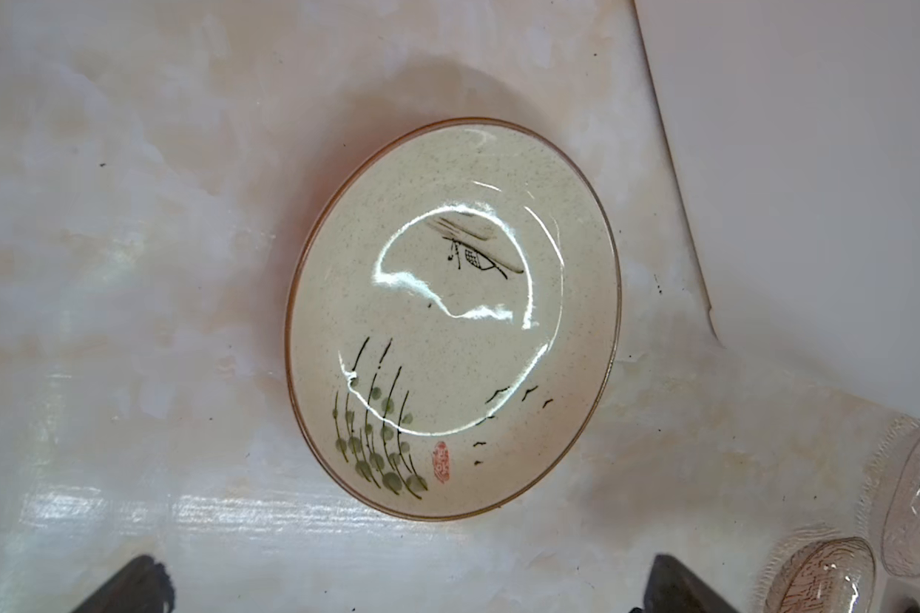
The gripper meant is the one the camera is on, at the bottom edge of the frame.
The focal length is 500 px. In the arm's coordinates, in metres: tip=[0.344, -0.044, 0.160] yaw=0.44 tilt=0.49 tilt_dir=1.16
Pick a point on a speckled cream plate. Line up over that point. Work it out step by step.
Speckled cream plate: at (456, 288)
Where the gripper would land: (290, 388)
Gap right in the image ~ 0.089 m
Gap up in the image ~ 0.030 m
Image right, in the arm's axes = (cos(yaw), sin(yaw)) = (cos(0.44), sin(0.44)) = (0.905, 0.426)
Image up, in the arm's axes = (-sin(yaw), cos(yaw)) = (-0.426, 0.905)
Move = gap right * image right + gap up * image up = 0.089 * (0.905, 0.426) + 0.030 * (-0.426, 0.905) = (0.068, 0.065) m
Target = tip + move = (0.344, -0.044) + (0.068, 0.065) = (0.412, 0.021) m
Length of the move = sqrt(0.068**2 + 0.065**2) = 0.094 m
Lined up before the move (within 0.02 m)? 0.094 >= 0.02, so no
